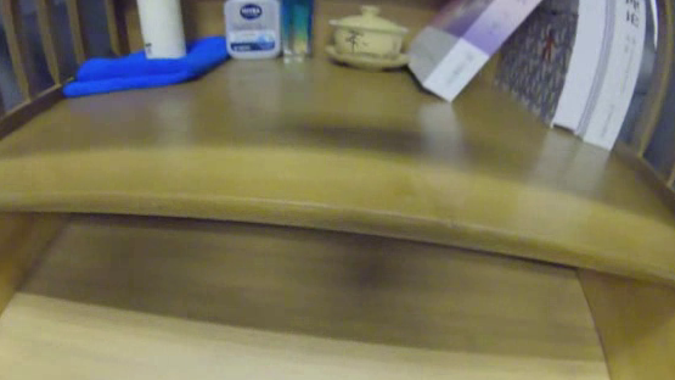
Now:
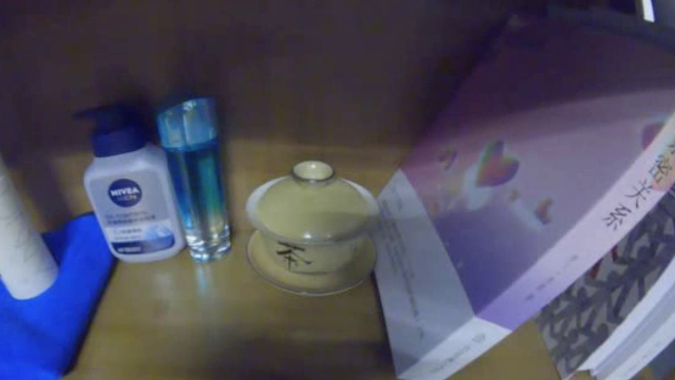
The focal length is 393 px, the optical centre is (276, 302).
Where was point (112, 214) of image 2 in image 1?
[238, 24]
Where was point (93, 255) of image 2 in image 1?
[215, 47]
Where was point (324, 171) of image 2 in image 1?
[377, 10]
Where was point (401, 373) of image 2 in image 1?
[423, 83]
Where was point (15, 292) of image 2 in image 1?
[154, 56]
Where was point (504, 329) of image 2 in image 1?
[483, 53]
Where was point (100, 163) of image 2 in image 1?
out of view
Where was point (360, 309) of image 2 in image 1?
[398, 80]
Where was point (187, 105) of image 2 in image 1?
out of view
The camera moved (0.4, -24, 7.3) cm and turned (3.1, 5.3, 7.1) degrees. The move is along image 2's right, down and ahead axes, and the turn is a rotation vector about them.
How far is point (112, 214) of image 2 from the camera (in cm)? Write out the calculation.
Match in image 1: (238, 24)
Lens distortion: too large to triangulate
Depth by eye ≈ 24.3 cm
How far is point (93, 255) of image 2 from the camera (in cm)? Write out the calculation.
Match in image 1: (215, 47)
Lens distortion: too large to triangulate
Depth by eye ≈ 26.6 cm
